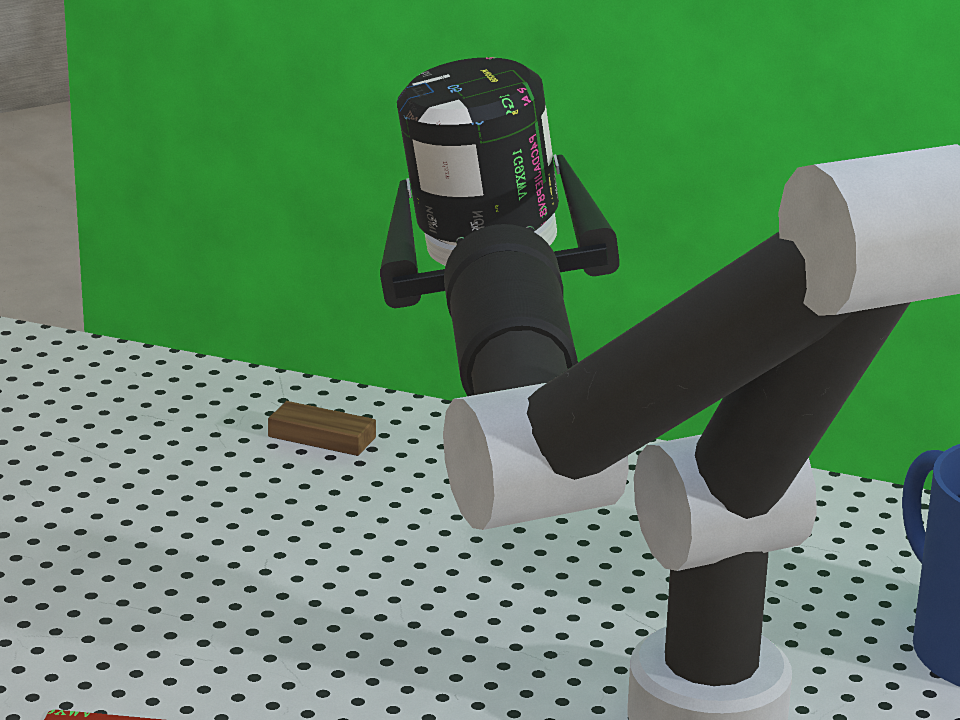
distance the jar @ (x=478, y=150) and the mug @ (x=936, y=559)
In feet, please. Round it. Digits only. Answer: 1
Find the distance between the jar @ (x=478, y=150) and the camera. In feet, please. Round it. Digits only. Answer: 4
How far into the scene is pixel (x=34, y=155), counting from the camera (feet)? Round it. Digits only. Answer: 12
